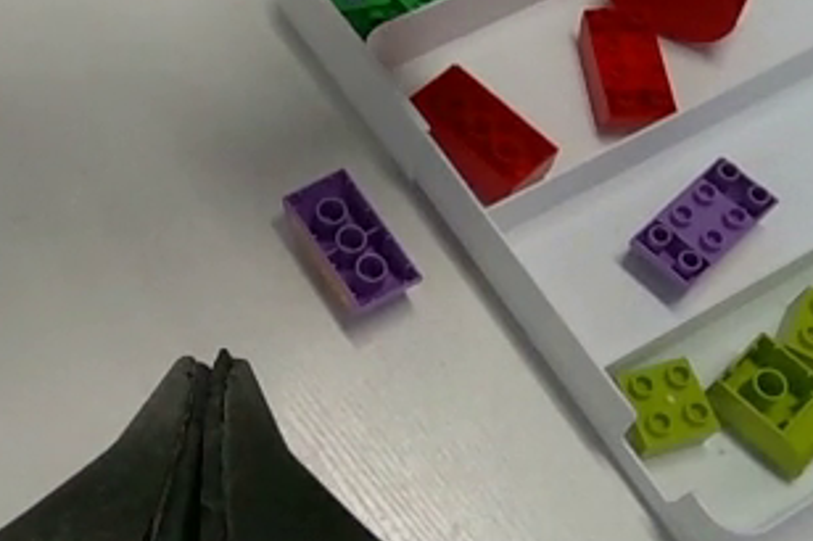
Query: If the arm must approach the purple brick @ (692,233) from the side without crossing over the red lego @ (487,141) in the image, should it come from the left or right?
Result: right
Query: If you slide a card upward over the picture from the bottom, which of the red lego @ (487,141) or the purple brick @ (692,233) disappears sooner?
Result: the purple brick
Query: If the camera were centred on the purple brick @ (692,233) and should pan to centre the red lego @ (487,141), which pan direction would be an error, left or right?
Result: right
